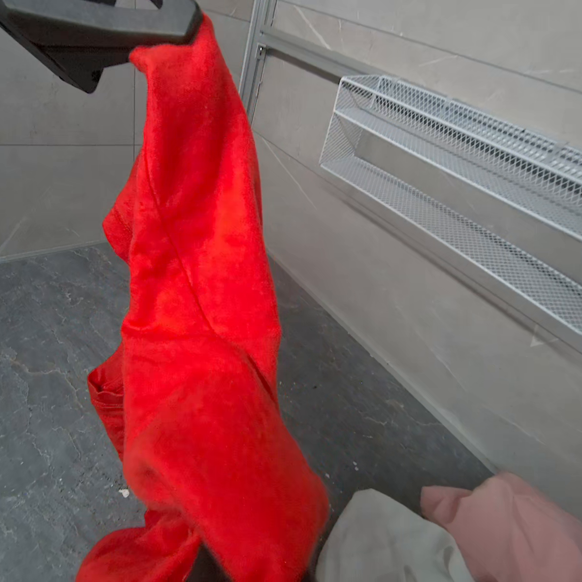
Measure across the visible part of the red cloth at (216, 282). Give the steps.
Real size ≈ 15.8 cm
Edge pixels: (202, 542), (229, 73)
Size in pixels = √((229 − 202)² + (542 − 73)²) = 470 px
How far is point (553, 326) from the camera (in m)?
0.47
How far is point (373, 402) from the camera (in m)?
0.59
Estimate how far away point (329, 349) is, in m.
0.67
